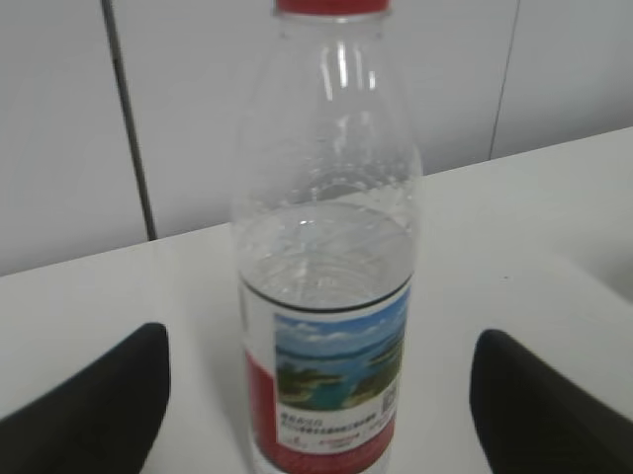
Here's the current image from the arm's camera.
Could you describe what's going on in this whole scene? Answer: A clear plastic bottle with a red cap and a scenic label stands upright on a pale surface, partly filled with clear liquid. Two dark, out-of-focus shapes, probably gripper fingers, reach in from the lower left and lower right. Behind it is a light grey backdrop with dark vertical lines.
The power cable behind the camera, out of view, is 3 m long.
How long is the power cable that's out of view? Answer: 3 m long
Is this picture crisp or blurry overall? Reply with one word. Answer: Blurry
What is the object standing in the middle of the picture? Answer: It's a clear plastic bottle with a printed label.
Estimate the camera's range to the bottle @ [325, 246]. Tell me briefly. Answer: Approximately 14.6cm.
